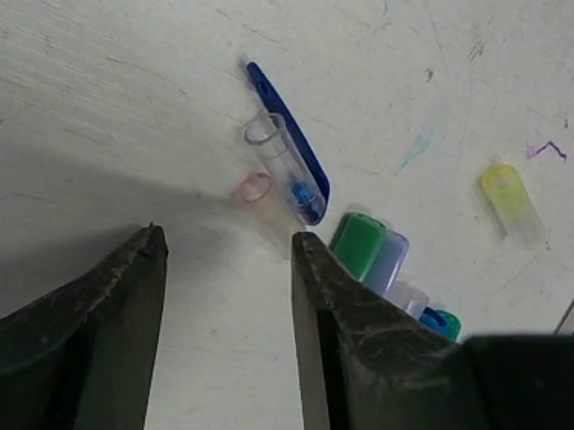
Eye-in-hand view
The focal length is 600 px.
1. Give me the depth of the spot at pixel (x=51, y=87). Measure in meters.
0.121
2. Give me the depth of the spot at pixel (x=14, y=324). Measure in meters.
0.086
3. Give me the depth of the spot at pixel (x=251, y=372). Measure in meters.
0.193
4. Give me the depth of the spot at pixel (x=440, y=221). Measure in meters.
0.214
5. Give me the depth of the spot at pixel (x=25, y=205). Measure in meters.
0.129
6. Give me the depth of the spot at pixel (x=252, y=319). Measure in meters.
0.183
